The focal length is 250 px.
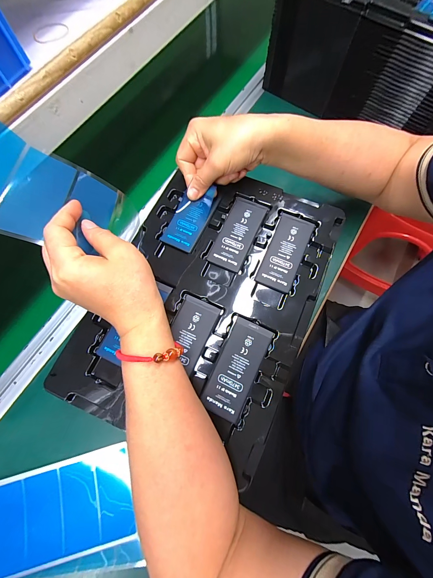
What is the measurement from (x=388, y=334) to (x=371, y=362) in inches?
1.36

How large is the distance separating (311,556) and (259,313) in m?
0.192

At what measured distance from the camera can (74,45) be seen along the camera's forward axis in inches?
9.27

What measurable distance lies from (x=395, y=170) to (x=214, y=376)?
340mm

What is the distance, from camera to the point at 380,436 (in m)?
0.222

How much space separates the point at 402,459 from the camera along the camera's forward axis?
7.61 inches

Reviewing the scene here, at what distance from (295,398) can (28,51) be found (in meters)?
0.610

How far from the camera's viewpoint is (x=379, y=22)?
0.357 metres

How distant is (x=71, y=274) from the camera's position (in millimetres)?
190

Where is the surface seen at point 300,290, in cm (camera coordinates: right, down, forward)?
(9.6, 0.1, 28.7)

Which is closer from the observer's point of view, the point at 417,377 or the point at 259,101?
the point at 417,377

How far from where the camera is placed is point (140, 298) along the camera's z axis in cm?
20.9

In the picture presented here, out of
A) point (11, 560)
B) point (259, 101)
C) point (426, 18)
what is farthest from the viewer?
point (259, 101)

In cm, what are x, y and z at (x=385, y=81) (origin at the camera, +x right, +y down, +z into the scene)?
(27.1, -33.2, 40.4)

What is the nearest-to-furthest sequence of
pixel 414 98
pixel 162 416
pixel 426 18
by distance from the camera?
pixel 162 416
pixel 426 18
pixel 414 98

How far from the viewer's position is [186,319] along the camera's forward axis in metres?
0.283

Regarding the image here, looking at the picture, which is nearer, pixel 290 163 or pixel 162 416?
pixel 162 416

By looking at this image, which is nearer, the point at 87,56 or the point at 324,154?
the point at 87,56

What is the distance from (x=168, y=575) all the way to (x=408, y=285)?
1.083 feet

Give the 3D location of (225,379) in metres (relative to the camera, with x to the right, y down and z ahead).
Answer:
(0.010, 0.094, 0.263)

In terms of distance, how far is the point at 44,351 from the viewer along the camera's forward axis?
372 millimetres

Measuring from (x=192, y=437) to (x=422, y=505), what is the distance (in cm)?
15.9

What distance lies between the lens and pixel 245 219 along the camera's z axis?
32.3 centimetres
